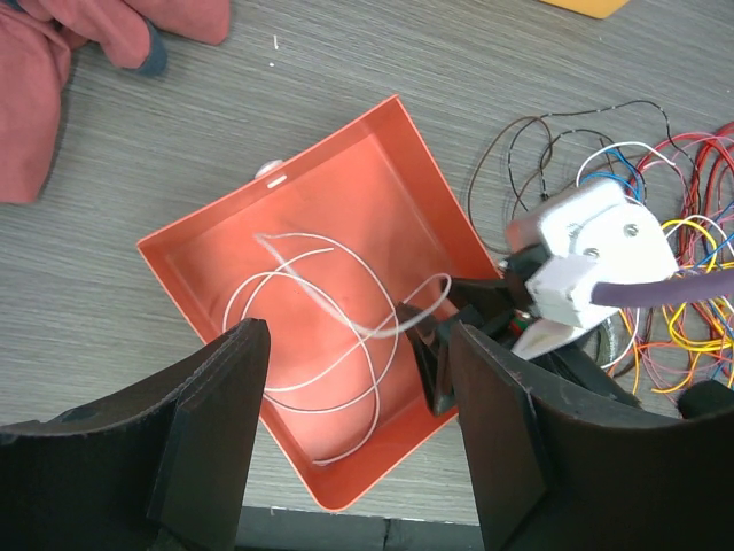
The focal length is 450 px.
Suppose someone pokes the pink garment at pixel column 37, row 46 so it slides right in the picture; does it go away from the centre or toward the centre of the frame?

toward the centre

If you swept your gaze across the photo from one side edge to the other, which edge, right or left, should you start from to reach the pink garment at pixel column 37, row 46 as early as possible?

left

